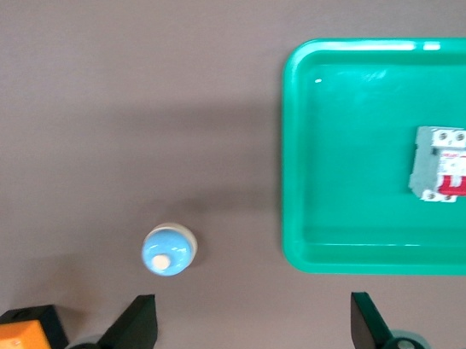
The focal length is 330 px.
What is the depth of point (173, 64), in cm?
36.3
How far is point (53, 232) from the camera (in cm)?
42.8
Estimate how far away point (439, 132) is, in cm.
33.5
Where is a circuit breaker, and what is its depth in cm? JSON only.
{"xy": [445, 165], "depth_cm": 31.9}
